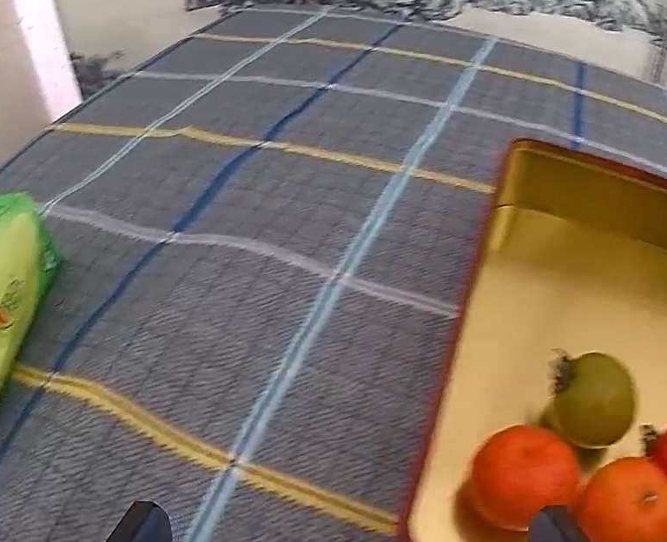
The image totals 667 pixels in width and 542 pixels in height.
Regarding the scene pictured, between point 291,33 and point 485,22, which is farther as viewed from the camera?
point 485,22

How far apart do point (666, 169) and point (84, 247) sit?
1.375 feet

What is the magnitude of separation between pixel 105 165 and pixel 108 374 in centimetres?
20.6

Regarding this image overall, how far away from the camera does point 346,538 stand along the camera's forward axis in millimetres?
172

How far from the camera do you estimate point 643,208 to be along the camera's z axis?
0.27m

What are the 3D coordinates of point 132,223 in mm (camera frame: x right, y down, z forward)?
(-121, -32, 308)

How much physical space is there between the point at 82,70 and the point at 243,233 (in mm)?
836

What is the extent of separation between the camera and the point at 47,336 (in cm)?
24.5

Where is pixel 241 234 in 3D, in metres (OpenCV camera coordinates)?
(-0.050, -0.021, 0.289)

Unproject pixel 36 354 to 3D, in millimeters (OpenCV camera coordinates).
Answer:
(-150, 37, 237)

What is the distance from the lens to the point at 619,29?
0.58 meters

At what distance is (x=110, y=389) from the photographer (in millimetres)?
207

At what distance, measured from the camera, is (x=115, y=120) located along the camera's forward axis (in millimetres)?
418

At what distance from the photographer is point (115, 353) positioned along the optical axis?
0.22 m

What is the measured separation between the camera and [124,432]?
19.7 cm

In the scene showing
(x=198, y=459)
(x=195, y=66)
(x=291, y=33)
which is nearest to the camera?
(x=198, y=459)

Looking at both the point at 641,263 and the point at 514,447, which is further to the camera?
the point at 641,263

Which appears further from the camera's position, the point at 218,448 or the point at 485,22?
the point at 485,22

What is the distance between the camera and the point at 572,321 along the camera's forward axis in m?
0.24

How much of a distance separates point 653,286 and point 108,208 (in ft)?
1.09

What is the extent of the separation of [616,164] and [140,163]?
30.7 cm

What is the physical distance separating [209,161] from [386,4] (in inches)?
18.37

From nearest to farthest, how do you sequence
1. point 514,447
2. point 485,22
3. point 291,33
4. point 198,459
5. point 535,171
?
point 514,447, point 198,459, point 535,171, point 291,33, point 485,22
